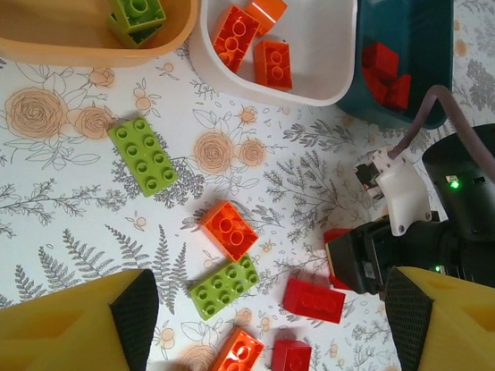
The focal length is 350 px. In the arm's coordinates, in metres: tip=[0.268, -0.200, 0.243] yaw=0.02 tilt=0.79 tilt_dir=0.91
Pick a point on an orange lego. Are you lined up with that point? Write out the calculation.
Orange lego: at (230, 232)
Spot straight below the gripper: (120, 232)
Error right in the picture ≈ 0.091 m
Error up in the picture ≈ -0.003 m
Picture right, in the arm's axes = (cos(yaw), sin(yaw)) = (cos(0.02), sin(0.02)) = (1.000, 0.020)
Picture up, in the arm's axes = (-sin(yaw), cos(yaw)) = (-0.020, 1.000)
Move = error right * picture right + error up * picture up = 0.091 * (1.000, 0.020) + (-0.003) * (-0.020, 1.000) = (0.091, -0.001) m
Goal = tip + move = (0.268, -0.200) + (0.091, -0.001) = (0.359, -0.201) m
Length of the move = sqrt(0.091^2 + (-0.001)^2) = 0.091 m
Lined up (within 0.02 m)? 0.091 >= 0.02, so no
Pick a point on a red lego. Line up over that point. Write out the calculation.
Red lego: at (308, 299)
Spot straight below the gripper: (120, 232)
Error right in the picture ≈ 0.177 m
Error up in the picture ≈ -0.074 m
Picture right, in the arm's axes = (cos(yaw), sin(yaw)) = (cos(0.02), sin(0.02)) = (1.000, 0.020)
Picture up, in the arm's axes = (-sin(yaw), cos(yaw)) = (-0.020, 1.000)
Move = error right * picture right + error up * picture up = 0.177 * (1.000, 0.020) + (-0.074) * (-0.020, 1.000) = (0.178, -0.070) m
Goal = tip + move = (0.268, -0.200) + (0.178, -0.070) = (0.446, -0.270) m
Length of the move = sqrt(0.178^2 + (-0.070)^2) = 0.191 m
Lined up before moving (within 0.02 m)? 0.191 >= 0.02, so no
